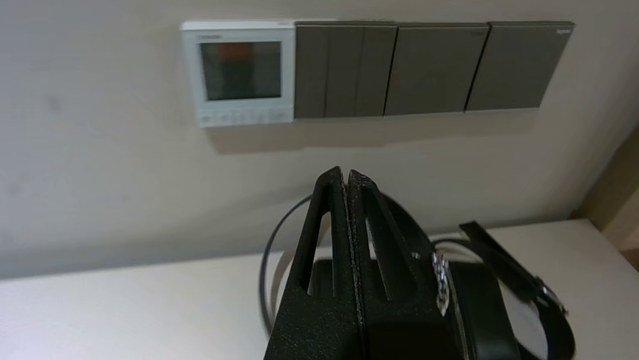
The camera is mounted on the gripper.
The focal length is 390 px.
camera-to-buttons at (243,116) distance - 35 cm.
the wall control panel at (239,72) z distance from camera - 32 cm.
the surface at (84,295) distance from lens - 40 cm.
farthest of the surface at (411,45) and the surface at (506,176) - The surface at (506,176).
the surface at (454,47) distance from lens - 34 cm.
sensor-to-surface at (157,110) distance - 34 cm.
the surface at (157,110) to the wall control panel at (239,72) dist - 9 cm.
